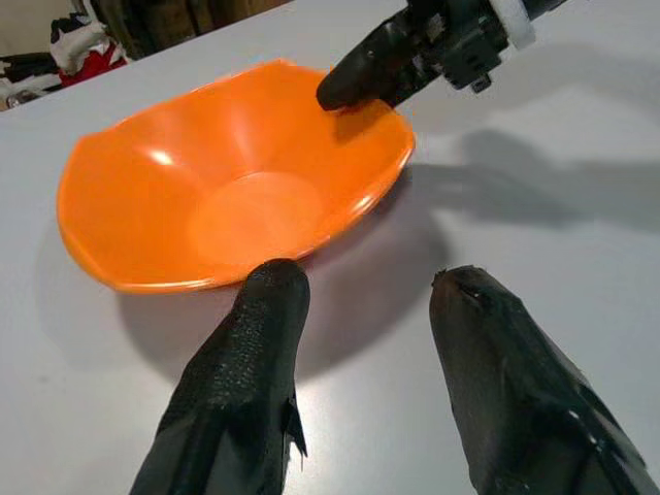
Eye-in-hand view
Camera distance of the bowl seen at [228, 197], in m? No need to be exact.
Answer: Approx. 0.30 meters
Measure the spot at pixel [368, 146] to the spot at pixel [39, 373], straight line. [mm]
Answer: Approx. 223 millimeters
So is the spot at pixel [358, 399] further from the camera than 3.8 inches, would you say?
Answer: Yes
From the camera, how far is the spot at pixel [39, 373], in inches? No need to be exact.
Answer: Approx. 8 inches
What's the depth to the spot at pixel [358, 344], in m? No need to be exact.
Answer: Approx. 0.21 meters
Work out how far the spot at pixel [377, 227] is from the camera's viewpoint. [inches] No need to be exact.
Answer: Approx. 10 inches
